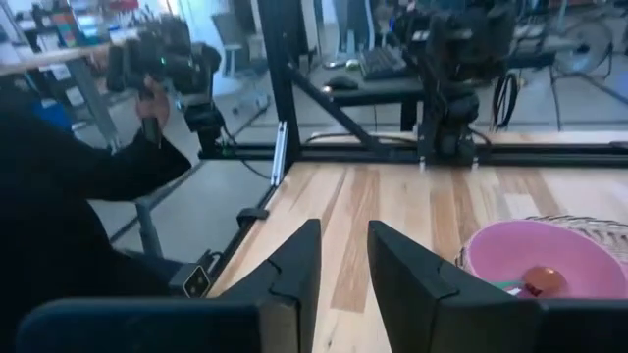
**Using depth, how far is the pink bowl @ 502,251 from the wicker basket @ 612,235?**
20.1 centimetres

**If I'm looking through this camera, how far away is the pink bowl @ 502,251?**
42.3 centimetres

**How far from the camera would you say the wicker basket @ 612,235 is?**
47.3 centimetres

